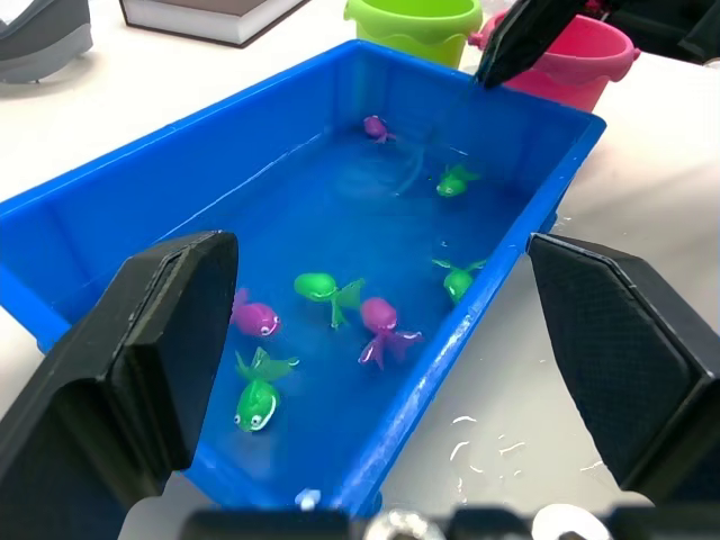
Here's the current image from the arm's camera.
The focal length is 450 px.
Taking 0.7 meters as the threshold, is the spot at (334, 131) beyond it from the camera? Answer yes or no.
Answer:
No.
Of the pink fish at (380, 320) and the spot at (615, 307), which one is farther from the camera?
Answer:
The more distant is the pink fish at (380, 320).
